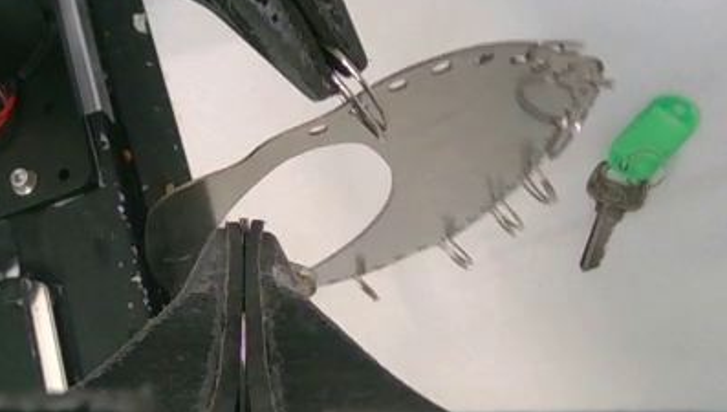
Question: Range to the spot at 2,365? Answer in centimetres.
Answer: 36.7 centimetres.

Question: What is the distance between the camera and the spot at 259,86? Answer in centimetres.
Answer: 40.7 centimetres.

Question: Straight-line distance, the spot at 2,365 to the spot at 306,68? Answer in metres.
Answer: 0.294 metres.

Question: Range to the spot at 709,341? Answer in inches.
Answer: 14.2 inches.

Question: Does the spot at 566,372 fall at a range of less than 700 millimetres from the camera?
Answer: Yes.

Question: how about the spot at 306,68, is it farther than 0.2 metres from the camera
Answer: No.

